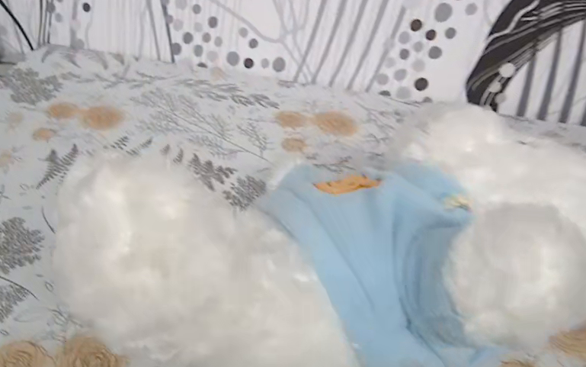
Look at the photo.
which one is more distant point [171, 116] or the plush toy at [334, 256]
Point [171, 116].
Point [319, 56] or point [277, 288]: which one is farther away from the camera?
Point [319, 56].
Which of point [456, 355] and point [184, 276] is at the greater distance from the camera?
Point [456, 355].
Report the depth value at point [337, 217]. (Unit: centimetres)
Approximately 25.6 cm.
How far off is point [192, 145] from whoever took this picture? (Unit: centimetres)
Approximately 42.5 cm.
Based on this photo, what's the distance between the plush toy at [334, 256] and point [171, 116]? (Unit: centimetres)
Approximately 25.8 cm.
